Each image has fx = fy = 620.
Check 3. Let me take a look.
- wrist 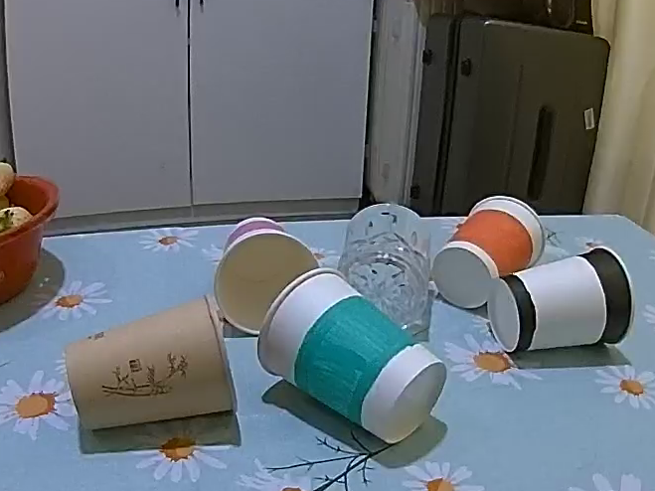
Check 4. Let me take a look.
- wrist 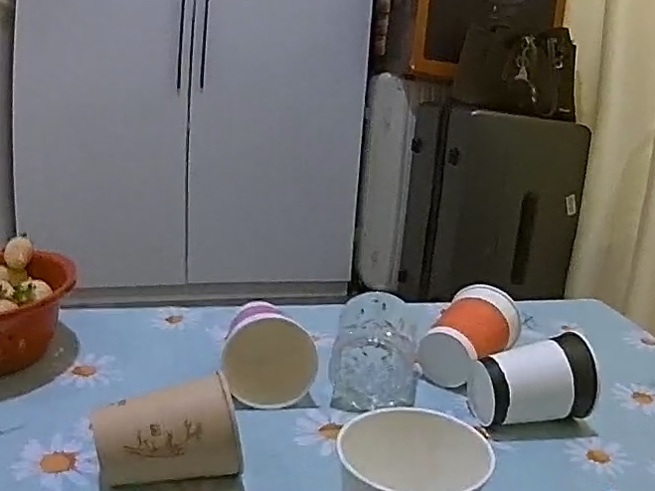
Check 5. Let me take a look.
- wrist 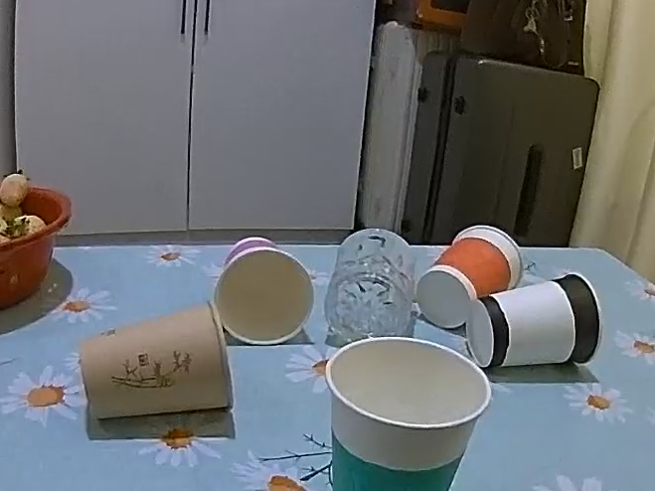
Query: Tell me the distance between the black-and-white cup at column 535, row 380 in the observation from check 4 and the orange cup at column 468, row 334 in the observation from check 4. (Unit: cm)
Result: About 8.4 cm.
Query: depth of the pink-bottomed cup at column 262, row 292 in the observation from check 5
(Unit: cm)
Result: The camera is 45.8 cm from the pink-bottomed cup at column 262, row 292 in the observation from check 5.
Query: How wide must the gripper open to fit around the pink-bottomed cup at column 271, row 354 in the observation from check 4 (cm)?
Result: That'd be about 7.7 cm.
